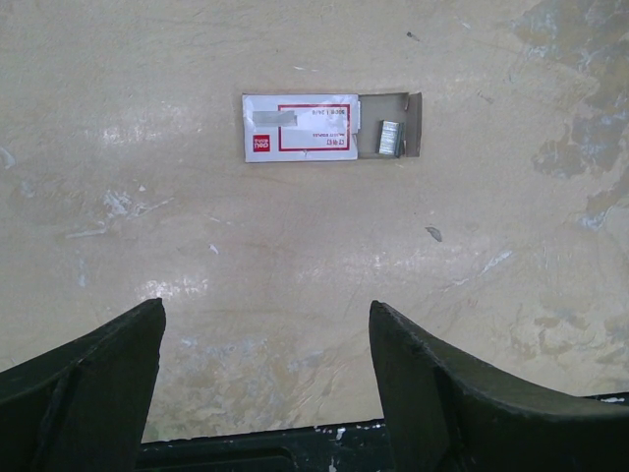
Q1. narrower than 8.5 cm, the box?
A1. yep

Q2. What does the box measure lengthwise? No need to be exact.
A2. Estimated 11 cm.

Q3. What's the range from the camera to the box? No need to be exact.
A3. Around 25 cm.

